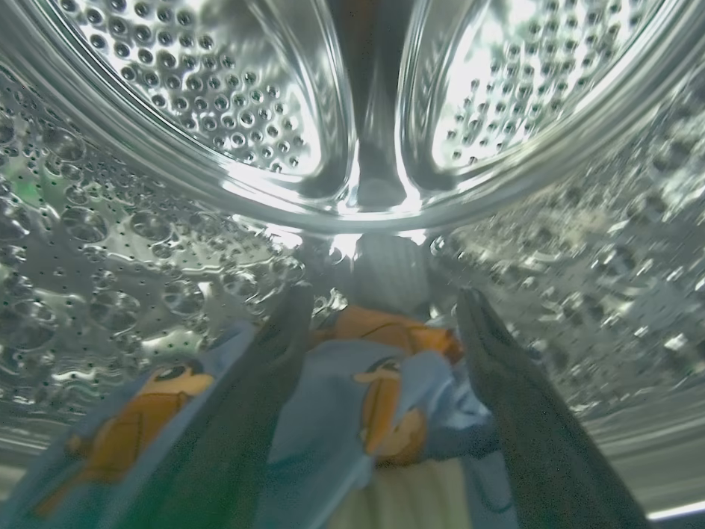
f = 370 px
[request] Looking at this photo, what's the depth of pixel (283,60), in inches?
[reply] 10.7 in.
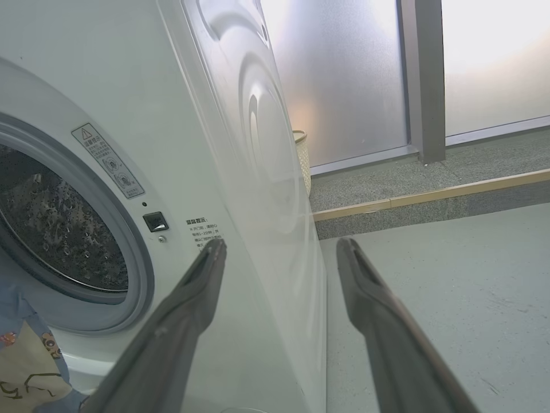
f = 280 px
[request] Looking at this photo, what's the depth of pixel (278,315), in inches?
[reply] 13.4 in.
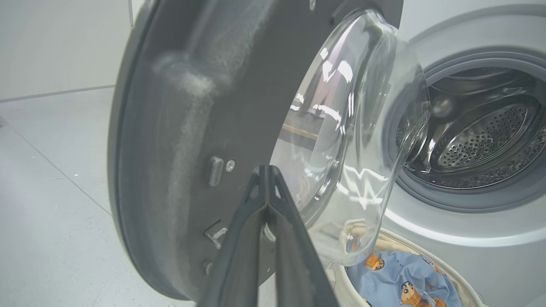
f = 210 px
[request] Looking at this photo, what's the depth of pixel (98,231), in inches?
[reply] 23.3 in.
